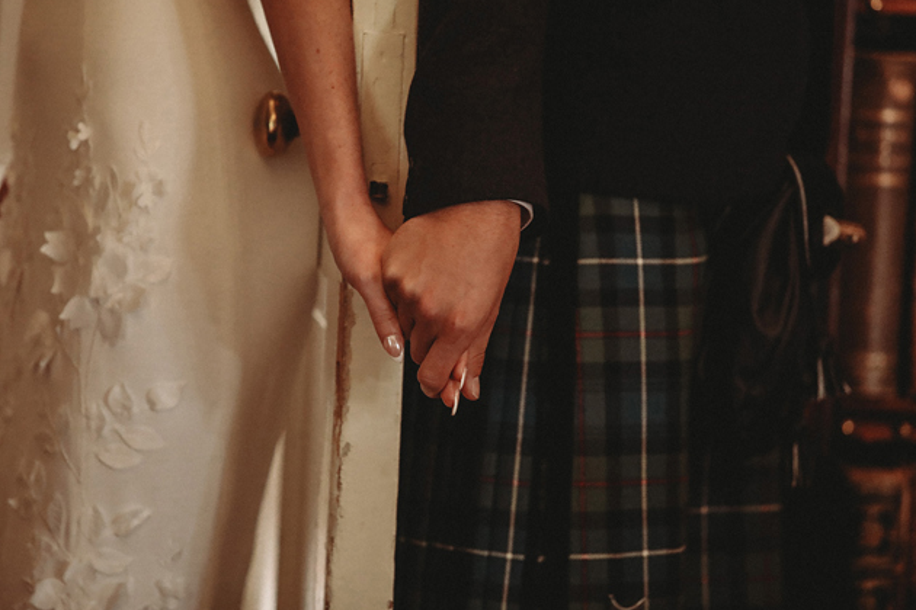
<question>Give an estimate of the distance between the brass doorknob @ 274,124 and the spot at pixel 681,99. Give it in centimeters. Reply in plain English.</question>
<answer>The distance separating the brass doorknob @ 274,124 and the spot at pixel 681,99 is roughly 33.6 cm.</answer>
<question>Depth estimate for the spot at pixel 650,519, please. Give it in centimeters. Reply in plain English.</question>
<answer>The camera's distance to the spot at pixel 650,519 comes out to 63.7 cm.</answer>
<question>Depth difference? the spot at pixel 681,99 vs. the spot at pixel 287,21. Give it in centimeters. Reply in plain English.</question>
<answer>Relative to the spot at pixel 287,21, the spot at pixel 681,99 is further back by 10.8 cm.</answer>
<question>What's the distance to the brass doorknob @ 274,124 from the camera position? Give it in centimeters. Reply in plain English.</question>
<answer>Along the camera's viewing axis, the brass doorknob @ 274,124 is 54.4 cm out.</answer>
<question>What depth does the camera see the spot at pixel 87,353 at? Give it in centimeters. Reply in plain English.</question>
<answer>By my estimate, the spot at pixel 87,353 is 51.4 cm from the camera.</answer>
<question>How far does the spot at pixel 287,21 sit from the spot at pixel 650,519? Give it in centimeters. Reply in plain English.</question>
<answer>In the real scene, the spot at pixel 650,519 and the spot at pixel 287,21 are separated by 50.9 cm, point to point.</answer>
